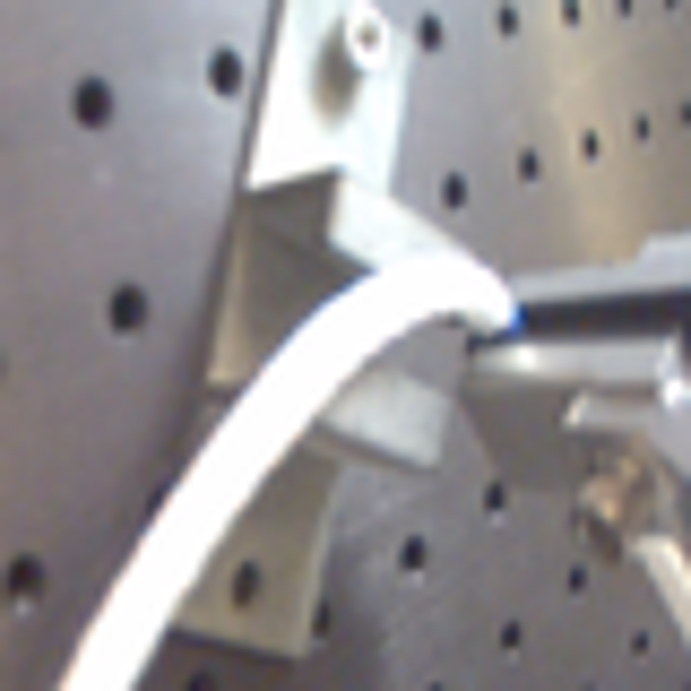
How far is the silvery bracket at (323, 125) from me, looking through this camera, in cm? 15.6 centimetres
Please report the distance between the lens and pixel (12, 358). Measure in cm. 12.4 centimetres
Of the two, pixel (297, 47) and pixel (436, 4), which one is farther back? Pixel (436, 4)
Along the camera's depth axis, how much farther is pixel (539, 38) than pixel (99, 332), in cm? 6.6 centimetres
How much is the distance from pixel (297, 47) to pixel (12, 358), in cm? 6.2 centimetres
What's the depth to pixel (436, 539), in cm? 17.7 centimetres
